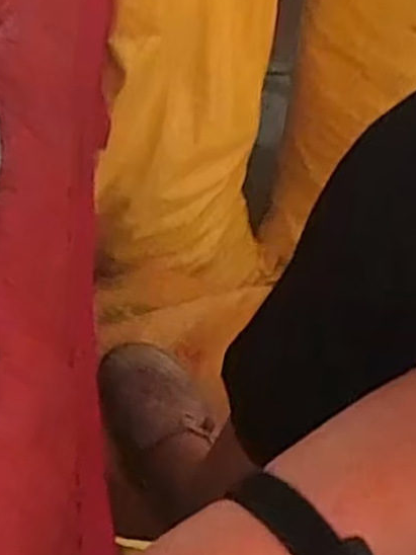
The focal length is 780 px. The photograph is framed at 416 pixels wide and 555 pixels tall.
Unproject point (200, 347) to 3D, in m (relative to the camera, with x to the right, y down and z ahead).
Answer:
(-0.008, 0.073, 0.805)

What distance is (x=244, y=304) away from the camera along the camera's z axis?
0.861m

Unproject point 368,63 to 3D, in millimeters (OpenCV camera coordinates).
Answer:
(158, -210, 876)

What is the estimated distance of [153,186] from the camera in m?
0.850

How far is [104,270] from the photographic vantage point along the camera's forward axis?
2.997ft

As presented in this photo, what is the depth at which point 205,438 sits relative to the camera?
730 mm

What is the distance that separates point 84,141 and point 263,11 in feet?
0.825

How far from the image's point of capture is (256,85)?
2.848 feet

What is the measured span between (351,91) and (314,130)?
0.079 m

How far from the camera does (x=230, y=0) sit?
31.07 inches

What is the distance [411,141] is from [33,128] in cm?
28.0

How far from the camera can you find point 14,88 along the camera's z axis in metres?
0.633

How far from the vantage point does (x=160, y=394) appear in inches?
29.19

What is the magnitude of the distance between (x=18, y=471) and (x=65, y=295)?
0.143 metres

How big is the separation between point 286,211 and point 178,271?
18.4 cm

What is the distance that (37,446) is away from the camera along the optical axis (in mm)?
440

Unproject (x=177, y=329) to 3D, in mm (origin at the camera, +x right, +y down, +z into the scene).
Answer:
(-32, 55, 816)

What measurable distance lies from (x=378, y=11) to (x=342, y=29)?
5.0 cm
